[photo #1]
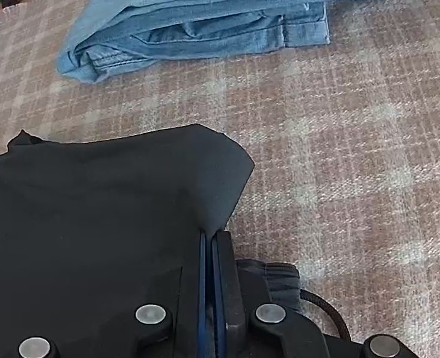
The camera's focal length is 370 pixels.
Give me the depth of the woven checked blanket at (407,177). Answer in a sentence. That's 17.4 cm.
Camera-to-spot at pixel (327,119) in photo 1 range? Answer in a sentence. That's 20.1 cm.
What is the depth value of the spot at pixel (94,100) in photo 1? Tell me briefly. Close to 26.4 cm.
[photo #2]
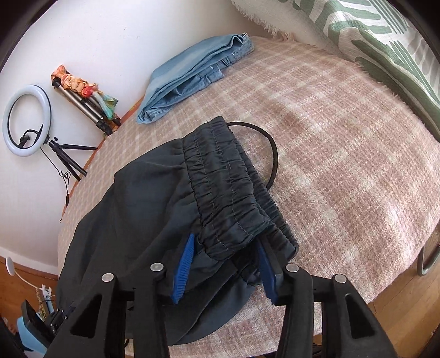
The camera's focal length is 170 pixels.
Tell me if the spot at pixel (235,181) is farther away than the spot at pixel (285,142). No.
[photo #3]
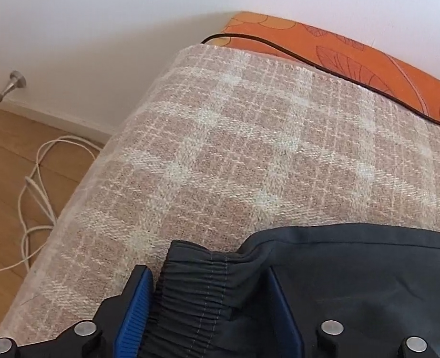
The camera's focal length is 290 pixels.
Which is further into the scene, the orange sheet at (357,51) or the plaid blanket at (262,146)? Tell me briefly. Farther: the orange sheet
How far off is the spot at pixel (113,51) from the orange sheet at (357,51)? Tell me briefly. Around 33.1 cm.
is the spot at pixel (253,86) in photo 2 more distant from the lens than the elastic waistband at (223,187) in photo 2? Yes.
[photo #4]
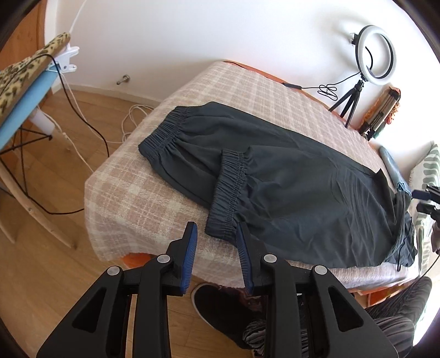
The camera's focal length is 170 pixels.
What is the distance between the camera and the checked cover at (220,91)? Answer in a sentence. I'd estimate 31.7 cm.
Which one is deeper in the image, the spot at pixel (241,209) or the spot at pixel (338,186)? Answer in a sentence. The more distant is the spot at pixel (338,186).
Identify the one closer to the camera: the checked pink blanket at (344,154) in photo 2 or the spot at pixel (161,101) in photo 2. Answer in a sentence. The closer one is the checked pink blanket at (344,154) in photo 2.
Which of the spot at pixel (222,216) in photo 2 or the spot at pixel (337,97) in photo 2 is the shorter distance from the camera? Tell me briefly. The spot at pixel (222,216) in photo 2.
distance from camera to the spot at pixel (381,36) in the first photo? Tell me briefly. 20.6 cm.
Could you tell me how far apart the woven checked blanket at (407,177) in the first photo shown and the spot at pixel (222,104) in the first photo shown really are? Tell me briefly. Approximately 11.9 cm.
